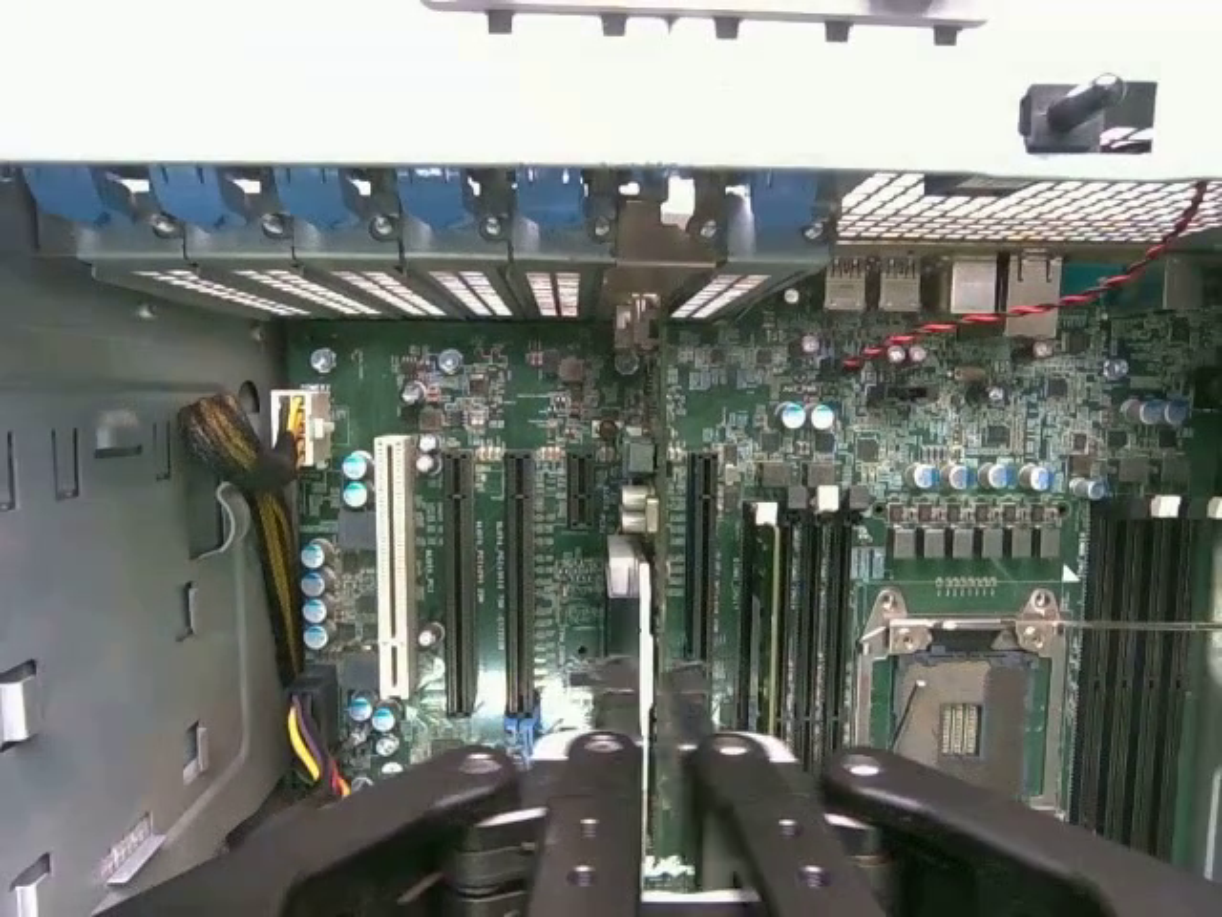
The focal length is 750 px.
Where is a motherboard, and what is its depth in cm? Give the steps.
Position in the image: (825, 554)
Edge pixels: (302, 612), (1197, 553)
Span in the image = √((1197 - 302)² + (612 - 553)²) = 897 px
True span ≈ 31.2 cm
Distance = focal length · true span / span in the image = 750 · 31.2 / 897 = 26.1 cm
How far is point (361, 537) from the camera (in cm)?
24.9
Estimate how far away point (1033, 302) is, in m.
0.228
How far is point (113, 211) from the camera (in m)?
0.133
